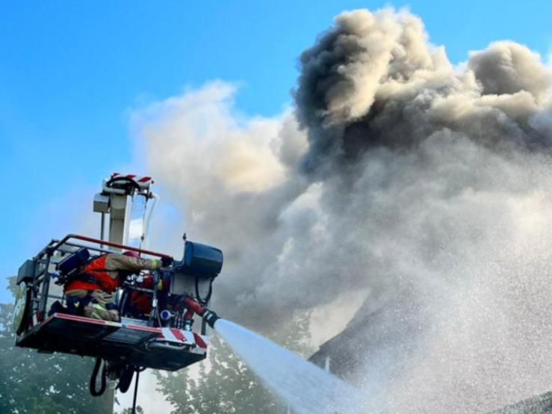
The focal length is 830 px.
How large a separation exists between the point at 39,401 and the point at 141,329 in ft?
49.5

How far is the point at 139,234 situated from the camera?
8.33 metres

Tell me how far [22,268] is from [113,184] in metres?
1.25

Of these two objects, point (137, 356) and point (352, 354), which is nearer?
point (137, 356)

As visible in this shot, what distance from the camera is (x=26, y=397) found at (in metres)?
20.9

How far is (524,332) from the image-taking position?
10.0 meters

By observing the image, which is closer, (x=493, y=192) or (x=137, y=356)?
(x=137, y=356)

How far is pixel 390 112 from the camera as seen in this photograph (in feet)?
42.9

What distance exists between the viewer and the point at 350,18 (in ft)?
44.0

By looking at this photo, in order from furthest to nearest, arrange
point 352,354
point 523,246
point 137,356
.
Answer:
point 352,354 > point 523,246 > point 137,356

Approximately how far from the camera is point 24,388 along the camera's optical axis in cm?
2095

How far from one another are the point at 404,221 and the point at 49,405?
12.0 m

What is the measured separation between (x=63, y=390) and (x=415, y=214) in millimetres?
13610

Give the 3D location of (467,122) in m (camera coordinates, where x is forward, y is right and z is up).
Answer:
(11.97, 2.79, 1.22)

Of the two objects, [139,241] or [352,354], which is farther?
[352,354]

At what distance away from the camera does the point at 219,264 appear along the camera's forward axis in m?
7.69

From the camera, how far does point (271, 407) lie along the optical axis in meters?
21.4

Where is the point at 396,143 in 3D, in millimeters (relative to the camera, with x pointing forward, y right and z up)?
(12897, 1877, 997)

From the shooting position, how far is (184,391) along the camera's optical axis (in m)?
23.1

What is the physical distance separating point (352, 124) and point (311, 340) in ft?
44.8

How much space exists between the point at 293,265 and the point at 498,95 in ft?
14.4

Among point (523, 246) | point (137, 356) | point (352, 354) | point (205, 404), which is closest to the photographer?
point (137, 356)

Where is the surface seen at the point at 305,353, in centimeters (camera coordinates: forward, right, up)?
(2616, 92, -463)
